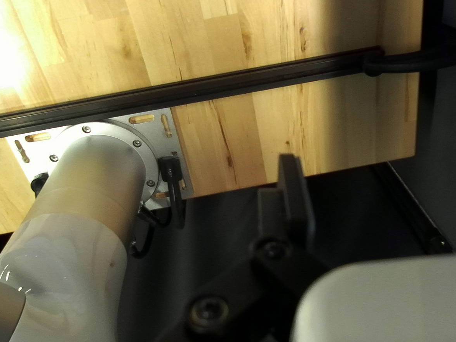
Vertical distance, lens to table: 0.439 m.
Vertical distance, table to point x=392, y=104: 0.000 m.
